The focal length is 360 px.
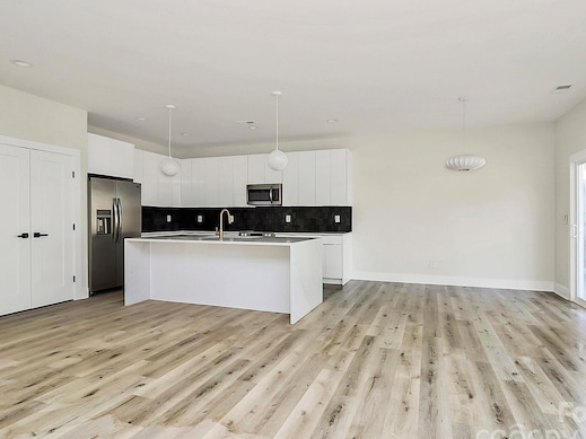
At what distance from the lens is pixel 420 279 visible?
6.21 metres

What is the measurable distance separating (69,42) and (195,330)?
2.87 meters

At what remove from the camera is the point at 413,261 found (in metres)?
6.25

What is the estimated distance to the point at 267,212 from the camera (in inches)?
285

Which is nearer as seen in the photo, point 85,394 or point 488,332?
point 85,394

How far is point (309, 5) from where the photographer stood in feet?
8.29

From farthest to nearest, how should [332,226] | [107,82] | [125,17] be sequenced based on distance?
[332,226] > [107,82] > [125,17]

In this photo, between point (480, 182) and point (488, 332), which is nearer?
point (488, 332)

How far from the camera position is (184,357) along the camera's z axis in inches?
120

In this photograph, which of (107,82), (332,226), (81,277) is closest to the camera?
(107,82)

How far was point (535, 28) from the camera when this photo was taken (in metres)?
2.74

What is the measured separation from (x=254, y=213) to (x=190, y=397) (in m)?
5.18

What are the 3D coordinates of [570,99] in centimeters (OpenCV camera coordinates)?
(358, -154, 441)

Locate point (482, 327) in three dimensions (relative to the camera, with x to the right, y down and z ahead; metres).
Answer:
(2.04, 1.17, 3.69)

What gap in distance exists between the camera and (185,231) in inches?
306

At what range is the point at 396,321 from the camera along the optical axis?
3999 mm

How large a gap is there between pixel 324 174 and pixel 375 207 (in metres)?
1.12

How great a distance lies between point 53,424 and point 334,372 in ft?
5.84

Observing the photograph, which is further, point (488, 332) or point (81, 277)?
point (81, 277)

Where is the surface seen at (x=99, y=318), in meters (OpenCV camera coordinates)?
(-2.22, 1.15, 4.23)

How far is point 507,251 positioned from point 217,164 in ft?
18.4

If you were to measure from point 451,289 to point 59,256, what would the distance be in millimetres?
5794

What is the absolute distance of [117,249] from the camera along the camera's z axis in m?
5.78
